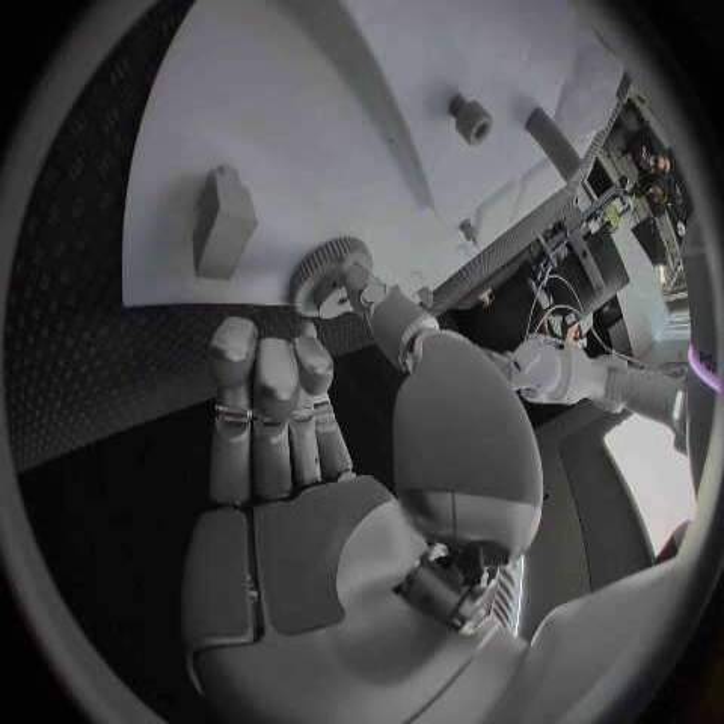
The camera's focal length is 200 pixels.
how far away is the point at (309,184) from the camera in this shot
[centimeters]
7.6 centimeters.
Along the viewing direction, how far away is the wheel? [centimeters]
11.7 centimeters.
